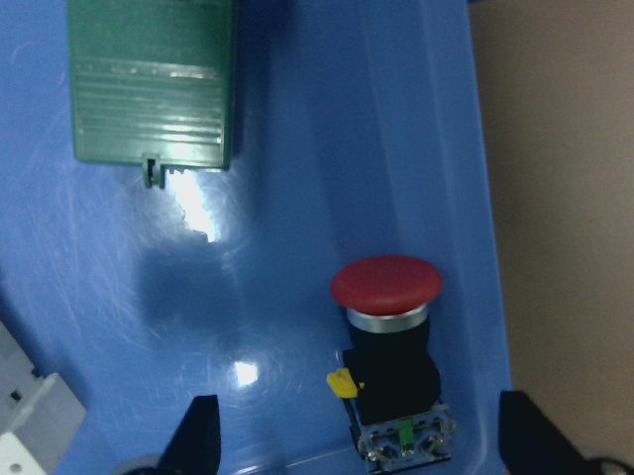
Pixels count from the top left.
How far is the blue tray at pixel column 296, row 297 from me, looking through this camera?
About 17.8 cm
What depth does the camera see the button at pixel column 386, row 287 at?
About 15.5 cm
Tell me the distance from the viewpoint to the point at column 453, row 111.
About 14.3 cm
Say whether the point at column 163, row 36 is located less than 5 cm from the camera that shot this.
No
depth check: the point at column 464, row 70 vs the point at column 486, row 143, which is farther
The point at column 486, row 143
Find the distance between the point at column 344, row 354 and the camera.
About 18.4 cm
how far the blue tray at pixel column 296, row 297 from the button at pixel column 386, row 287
About 4.0 cm
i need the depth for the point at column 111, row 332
About 17.0 cm
